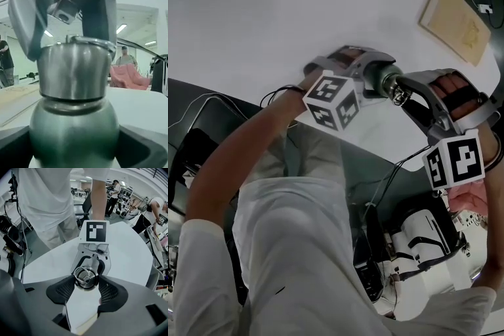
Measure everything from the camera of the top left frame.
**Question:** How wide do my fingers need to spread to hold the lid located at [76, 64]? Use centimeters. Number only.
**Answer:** 5.3

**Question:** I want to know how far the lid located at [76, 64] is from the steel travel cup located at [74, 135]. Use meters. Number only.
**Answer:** 0.048

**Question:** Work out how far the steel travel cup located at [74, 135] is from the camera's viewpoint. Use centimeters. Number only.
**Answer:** 6.4

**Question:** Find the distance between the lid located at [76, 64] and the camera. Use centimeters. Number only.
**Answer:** 6.3

